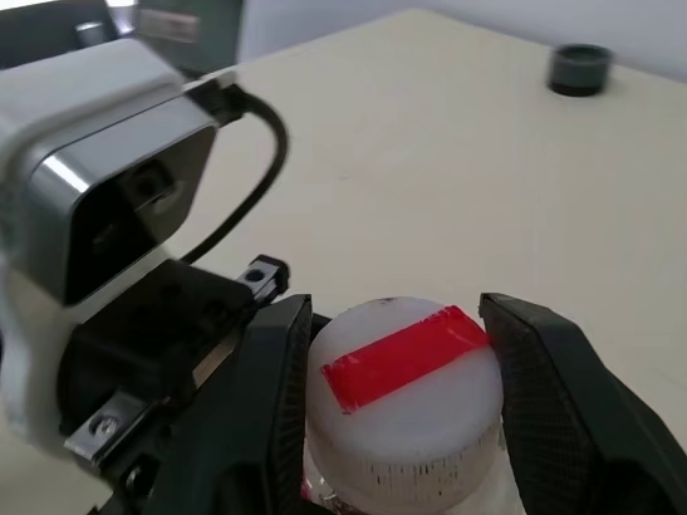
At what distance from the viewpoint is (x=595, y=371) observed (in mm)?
68

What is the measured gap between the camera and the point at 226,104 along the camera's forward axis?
0.138 m

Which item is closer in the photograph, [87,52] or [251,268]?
[87,52]

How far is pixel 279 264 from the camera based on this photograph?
0.547 feet

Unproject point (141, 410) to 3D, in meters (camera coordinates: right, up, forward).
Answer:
(-0.050, -0.038, 0.123)

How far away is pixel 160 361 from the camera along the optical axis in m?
0.123

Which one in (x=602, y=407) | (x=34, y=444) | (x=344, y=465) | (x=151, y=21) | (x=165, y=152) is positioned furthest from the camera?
(x=151, y=21)

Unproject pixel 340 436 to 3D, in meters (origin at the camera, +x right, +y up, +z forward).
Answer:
(0.000, -0.031, 0.085)

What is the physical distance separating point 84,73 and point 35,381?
0.081 meters

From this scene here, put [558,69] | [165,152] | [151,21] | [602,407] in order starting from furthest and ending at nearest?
[151,21] > [558,69] > [165,152] > [602,407]

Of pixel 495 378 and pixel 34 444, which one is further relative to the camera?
pixel 34 444

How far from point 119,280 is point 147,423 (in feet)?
0.134

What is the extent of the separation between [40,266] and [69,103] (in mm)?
37

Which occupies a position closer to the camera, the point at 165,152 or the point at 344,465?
the point at 344,465

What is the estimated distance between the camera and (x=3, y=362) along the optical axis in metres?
0.131

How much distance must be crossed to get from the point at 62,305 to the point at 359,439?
0.270 ft

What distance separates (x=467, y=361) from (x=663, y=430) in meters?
0.033

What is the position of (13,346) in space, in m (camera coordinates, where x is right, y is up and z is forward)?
(-0.085, -0.023, 0.126)

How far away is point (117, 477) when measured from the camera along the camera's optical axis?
4.58 inches

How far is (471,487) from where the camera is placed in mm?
92

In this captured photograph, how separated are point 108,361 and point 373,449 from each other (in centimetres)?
8.0

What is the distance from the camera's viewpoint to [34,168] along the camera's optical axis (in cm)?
9.3

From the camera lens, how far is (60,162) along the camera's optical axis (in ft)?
0.308
